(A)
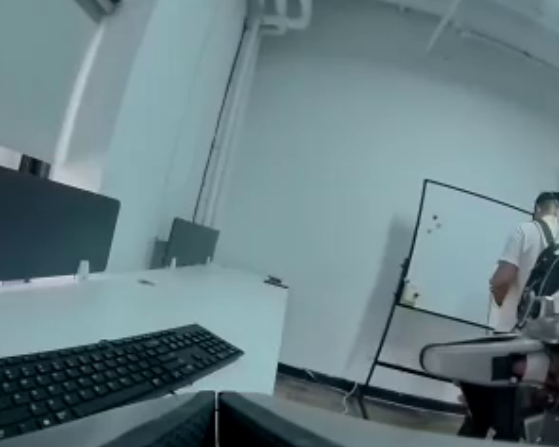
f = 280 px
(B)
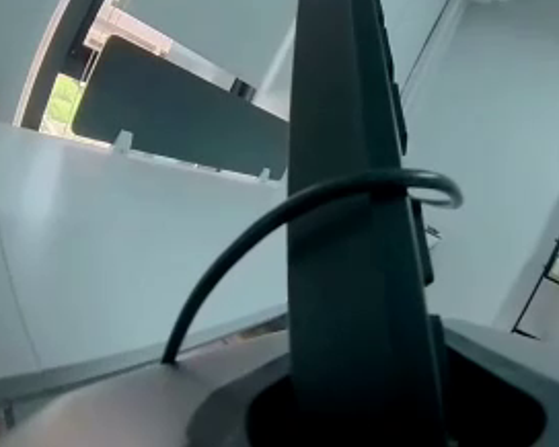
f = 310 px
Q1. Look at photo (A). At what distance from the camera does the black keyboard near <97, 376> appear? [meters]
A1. Its depth is about 0.26 metres.

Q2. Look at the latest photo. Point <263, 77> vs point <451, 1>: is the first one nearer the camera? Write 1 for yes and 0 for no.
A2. 1

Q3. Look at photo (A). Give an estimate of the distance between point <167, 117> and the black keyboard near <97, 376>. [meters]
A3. It's about 1.14 metres.

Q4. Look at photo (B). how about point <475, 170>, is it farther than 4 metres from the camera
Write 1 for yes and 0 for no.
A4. 0

